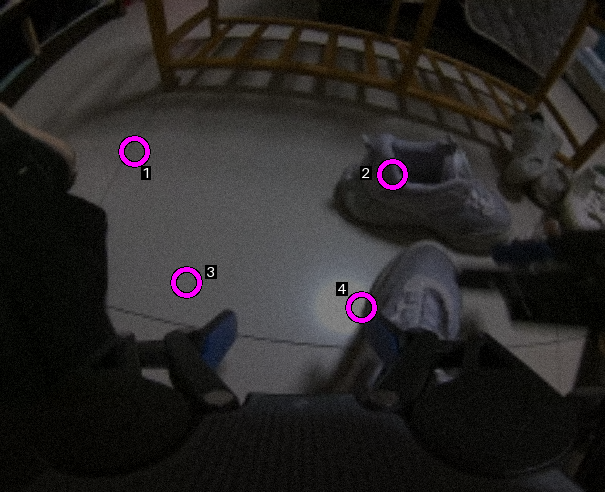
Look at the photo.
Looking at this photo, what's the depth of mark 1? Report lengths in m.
0.312m.

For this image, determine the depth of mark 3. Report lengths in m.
0.246m.

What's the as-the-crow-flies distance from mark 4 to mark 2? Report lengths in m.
0.122m.

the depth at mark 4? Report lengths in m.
0.251m.

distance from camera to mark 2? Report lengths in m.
0.232m.

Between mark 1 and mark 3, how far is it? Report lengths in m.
0.208m.

